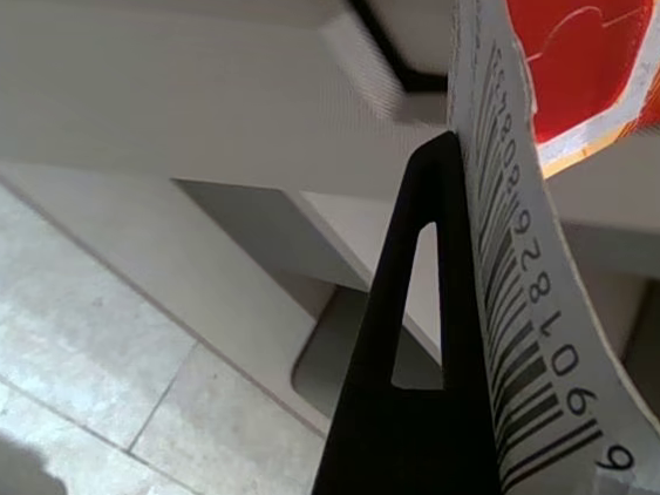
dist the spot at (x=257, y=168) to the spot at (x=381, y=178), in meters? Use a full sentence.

The Euclidean distance from the spot at (x=257, y=168) to the spot at (x=381, y=178) measures 0.080m.

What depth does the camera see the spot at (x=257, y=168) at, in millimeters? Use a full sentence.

The spot at (x=257, y=168) lies at roughly 391mm from the camera.

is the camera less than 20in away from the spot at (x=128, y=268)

nope

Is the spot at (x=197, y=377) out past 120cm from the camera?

nope

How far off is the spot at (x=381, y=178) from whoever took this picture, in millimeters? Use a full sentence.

Relative to the camera, the spot at (x=381, y=178) sits at a depth of 339mm.

